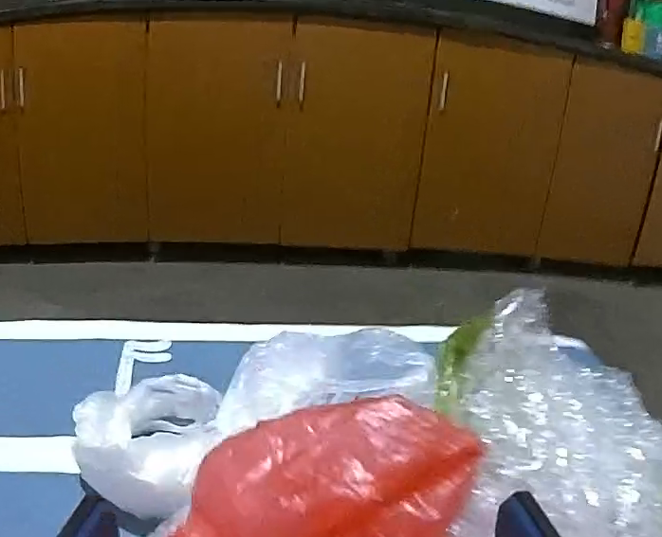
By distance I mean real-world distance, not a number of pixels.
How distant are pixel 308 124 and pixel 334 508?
1.462 m

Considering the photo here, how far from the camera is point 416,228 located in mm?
1689

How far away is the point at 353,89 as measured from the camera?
1496mm

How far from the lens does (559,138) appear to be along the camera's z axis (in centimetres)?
160.5

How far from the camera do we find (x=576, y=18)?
77.47 inches

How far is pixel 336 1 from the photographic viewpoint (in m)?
1.392

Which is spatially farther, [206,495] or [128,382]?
[128,382]

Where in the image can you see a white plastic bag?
(143, 429)

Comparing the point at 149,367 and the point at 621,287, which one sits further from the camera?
the point at 621,287

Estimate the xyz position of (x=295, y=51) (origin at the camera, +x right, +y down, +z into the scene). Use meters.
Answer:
(-0.087, -0.567, 1.439)

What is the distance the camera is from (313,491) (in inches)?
5.29

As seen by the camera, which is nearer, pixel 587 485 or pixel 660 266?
pixel 587 485

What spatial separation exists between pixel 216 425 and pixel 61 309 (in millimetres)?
1274

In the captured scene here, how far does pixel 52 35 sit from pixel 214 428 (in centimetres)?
143.2

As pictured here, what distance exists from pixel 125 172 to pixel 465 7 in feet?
4.270

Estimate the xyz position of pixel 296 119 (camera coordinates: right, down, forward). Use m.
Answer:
(-0.089, -0.397, 1.513)

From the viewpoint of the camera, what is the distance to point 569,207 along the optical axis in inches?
67.11

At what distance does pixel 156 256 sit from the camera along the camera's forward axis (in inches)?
66.05
